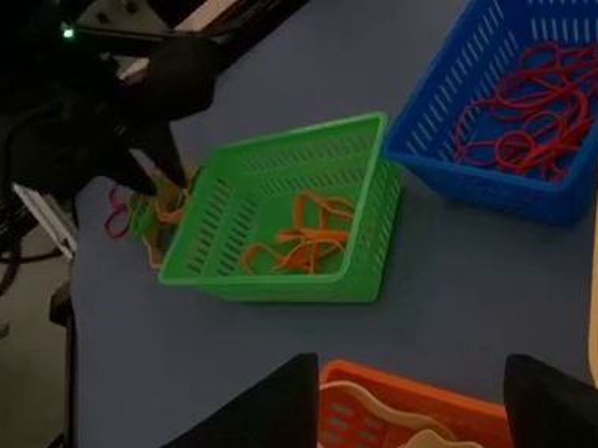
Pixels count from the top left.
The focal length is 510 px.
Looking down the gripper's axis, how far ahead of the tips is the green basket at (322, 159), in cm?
About 26.0 cm.
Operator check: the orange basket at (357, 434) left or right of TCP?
The orange basket at (357, 434)? left.
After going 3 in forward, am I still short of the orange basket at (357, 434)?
Yes.
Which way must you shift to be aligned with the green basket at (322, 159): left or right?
Left, as far as I can tell.
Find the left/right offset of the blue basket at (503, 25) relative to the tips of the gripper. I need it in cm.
Around 7.5 cm to the right.
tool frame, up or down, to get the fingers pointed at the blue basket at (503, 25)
In the end effector's frame, pointing straight at the blue basket at (503, 25) requires the gripper to move up.
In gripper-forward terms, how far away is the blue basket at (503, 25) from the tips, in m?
Still 0.272 m.
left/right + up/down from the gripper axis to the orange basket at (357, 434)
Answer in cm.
Go 1.7 cm to the left and 10.4 cm down.
